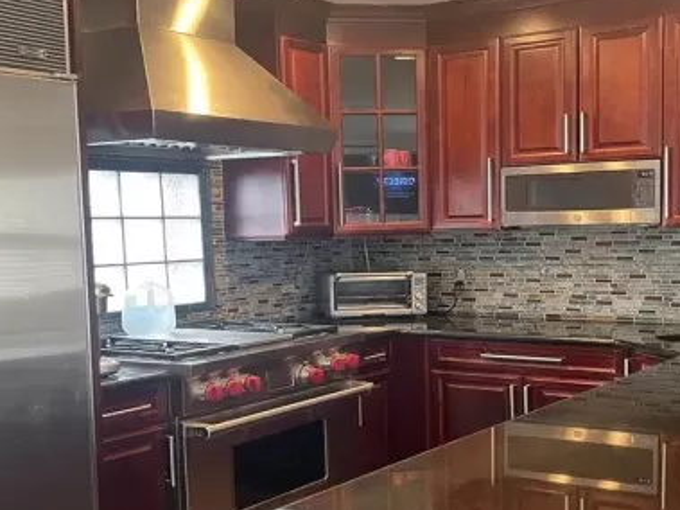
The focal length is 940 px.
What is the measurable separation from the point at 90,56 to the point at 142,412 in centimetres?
118

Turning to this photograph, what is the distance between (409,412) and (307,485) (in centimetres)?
68

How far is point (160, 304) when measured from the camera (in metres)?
3.70

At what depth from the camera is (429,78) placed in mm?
4208

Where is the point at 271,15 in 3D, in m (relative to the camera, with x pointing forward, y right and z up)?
(3.87, -0.28, 0.97)

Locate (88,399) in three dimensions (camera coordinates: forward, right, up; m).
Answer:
(2.47, -0.67, -0.39)

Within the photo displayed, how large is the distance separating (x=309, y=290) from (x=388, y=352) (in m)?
0.70

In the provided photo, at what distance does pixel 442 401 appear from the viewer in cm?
396

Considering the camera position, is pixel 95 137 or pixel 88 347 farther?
pixel 95 137

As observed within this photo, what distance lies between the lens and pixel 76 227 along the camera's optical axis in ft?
8.00

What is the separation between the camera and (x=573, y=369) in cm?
363

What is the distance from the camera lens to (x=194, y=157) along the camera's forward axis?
386 cm

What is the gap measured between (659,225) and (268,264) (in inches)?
67.4

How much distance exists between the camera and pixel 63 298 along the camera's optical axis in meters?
2.40

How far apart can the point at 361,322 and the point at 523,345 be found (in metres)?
0.81

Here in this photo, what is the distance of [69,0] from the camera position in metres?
2.48

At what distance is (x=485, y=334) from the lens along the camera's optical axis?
3.80m

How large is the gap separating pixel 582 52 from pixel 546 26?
199 millimetres

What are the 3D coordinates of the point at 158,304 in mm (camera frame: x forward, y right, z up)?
(3701, -718, -197)

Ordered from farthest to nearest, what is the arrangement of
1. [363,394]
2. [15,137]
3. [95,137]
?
1. [363,394]
2. [95,137]
3. [15,137]

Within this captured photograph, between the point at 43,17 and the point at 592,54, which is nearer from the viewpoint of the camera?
the point at 43,17

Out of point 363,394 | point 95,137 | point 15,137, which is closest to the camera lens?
point 15,137

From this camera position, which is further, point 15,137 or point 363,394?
point 363,394
